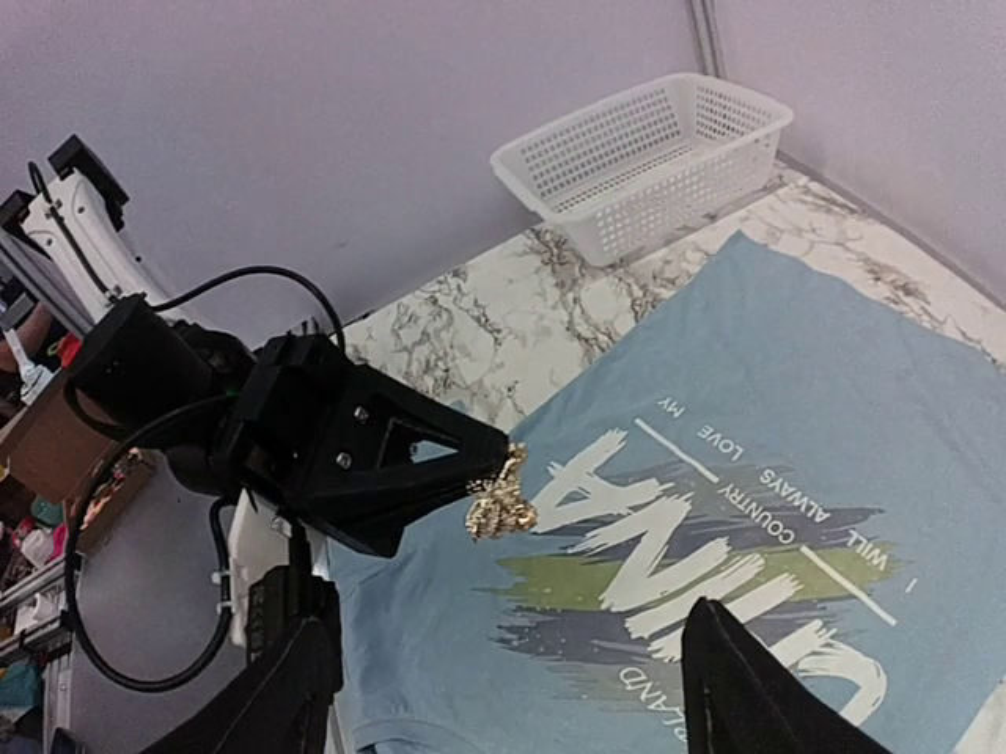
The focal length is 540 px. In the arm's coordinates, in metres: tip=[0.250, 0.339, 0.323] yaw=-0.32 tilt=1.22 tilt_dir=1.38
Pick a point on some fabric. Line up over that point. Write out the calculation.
Fabric: pixel (780, 451)
Spot straight below the gripper: (639, 733)
Error right in the picture: about 0.150 m
Error up in the picture: about 0.199 m
Picture right, in the arm's axes = (cos(yaw), sin(yaw)) = (cos(-0.32), sin(-0.32)) = (0.949, -0.315)
Picture up, in the arm's axes = (-sin(yaw), cos(yaw)) = (0.315, 0.949)
Move = error right * picture right + error up * picture up = 0.150 * (0.949, -0.315) + 0.199 * (0.315, 0.949) = (0.205, 0.142) m
Goal = tip + move = (0.250, 0.339) + (0.205, 0.142) = (0.455, 0.481) m
Length of the move = sqrt(0.205^2 + 0.142^2) = 0.249 m
Lined up to begin with (within 0.02 m)? 0.249 >= 0.02, so no
